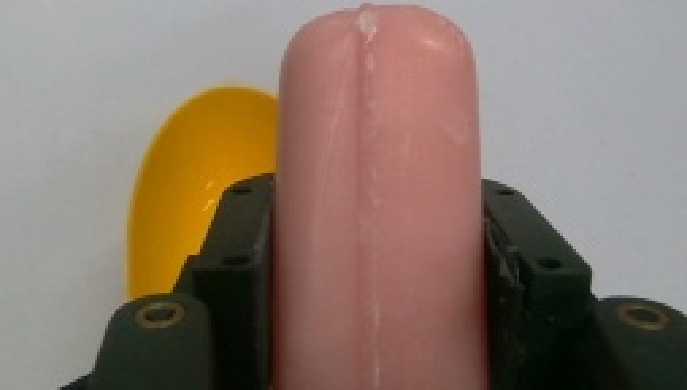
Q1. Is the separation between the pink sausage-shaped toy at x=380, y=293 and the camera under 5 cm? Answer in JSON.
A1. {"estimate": false}

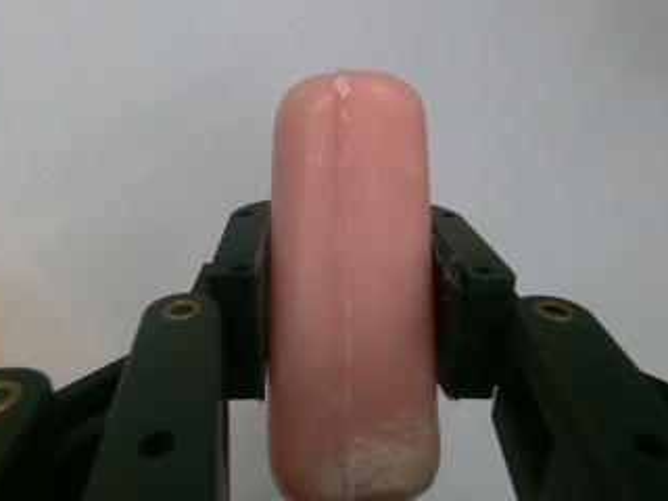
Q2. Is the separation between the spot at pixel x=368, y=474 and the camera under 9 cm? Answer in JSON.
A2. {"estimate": true}

